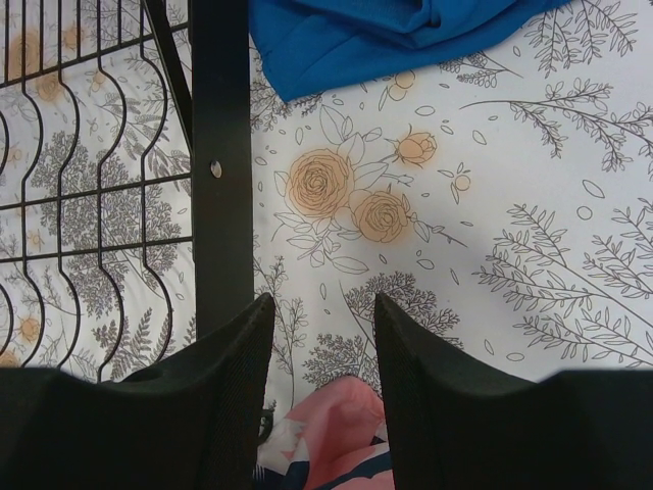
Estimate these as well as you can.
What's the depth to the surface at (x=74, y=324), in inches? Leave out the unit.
11.1
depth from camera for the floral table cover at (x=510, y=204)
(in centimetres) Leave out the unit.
19.0
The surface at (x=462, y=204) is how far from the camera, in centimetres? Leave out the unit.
19.8
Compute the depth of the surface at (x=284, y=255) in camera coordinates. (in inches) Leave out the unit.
9.0
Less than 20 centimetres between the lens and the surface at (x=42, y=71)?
No.
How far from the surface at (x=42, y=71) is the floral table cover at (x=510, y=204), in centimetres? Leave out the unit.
35.0
